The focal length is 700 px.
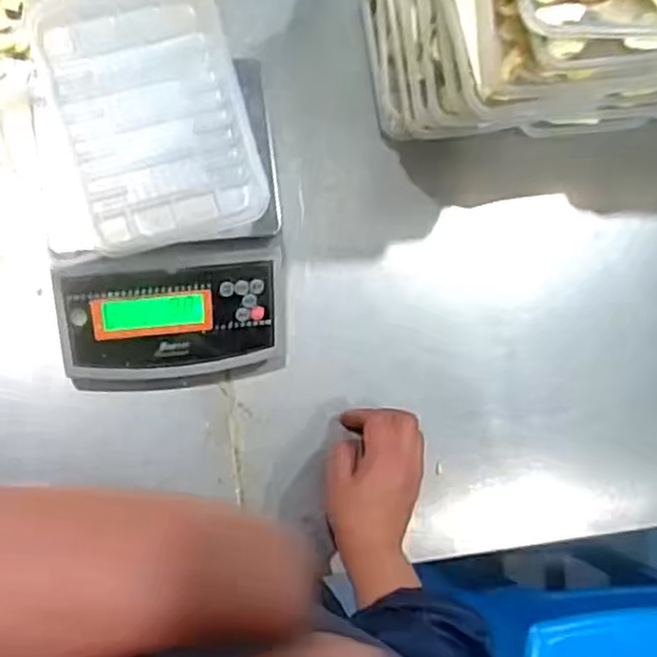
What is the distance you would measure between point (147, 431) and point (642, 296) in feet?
1.63

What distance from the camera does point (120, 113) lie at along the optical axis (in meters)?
0.53

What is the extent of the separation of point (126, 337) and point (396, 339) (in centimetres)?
25.5

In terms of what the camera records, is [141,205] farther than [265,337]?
No

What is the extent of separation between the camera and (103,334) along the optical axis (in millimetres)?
560

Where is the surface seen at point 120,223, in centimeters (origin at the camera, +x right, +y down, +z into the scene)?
(-15.8, -7.4, 51.6)

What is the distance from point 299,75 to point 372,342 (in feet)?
0.83

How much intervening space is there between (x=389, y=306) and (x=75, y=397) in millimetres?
306

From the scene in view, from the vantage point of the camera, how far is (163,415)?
668mm

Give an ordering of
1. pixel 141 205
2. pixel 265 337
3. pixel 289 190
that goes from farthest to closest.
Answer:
pixel 289 190
pixel 265 337
pixel 141 205

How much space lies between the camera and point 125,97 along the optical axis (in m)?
0.53

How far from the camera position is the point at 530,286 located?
2.340 ft

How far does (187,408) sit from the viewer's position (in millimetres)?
676

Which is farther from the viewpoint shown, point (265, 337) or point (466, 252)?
point (466, 252)

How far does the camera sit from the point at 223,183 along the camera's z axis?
539 mm

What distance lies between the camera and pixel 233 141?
0.55 meters

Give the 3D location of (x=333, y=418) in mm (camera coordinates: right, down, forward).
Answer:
(-1, 87, 649)

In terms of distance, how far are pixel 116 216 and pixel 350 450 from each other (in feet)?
0.89

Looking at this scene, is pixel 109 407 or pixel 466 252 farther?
pixel 466 252

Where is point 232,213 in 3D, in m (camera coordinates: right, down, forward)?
(-0.078, -0.082, 0.539)

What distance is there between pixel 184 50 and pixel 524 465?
0.47 meters

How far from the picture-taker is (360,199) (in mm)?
700

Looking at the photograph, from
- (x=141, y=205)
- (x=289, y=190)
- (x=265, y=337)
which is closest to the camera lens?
(x=141, y=205)
